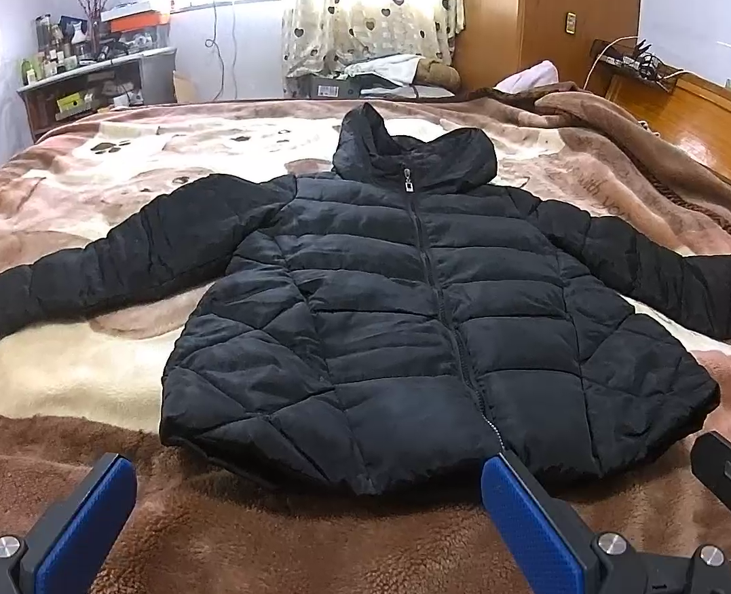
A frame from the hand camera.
Depth-wise, pixel (48, 122) or pixel (337, 172): which comes first? Going with pixel (337, 172).
How far into the scene is pixel (129, 165), counting from the camera? It's 78.5 cm away.
Does pixel (463, 239) sit beyond the 23 cm mark from the camera? (Y/N) Y
